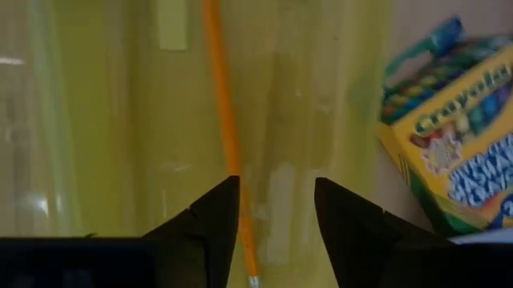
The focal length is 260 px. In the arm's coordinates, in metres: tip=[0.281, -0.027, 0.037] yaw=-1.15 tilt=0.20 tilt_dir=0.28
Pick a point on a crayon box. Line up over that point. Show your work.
Crayon box: at (446, 131)
Spot straight below the gripper: (273, 167)
Gap right in the picture ≈ 0.086 m
Gap up in the picture ≈ 0.023 m
Picture right, in the arm's axes = (cos(yaw), sin(yaw)) = (cos(-1.15), sin(-1.15)) = (0.408, -0.913)
Picture up, in the arm's axes = (-sin(yaw), cos(yaw)) = (0.913, 0.408)
Move = gap right × picture right + gap up × picture up = 0.086 × (0.408, -0.913) + 0.023 × (0.913, 0.408) = (0.056, -0.069) m
Target = tip + move = (0.281, -0.027) + (0.056, -0.069) = (0.337, -0.096) m
Length of the move = √(0.056² + (-0.069)²) = 0.089 m
Lined up already (within 0.02 m)? 0.089 ≥ 0.02, so no
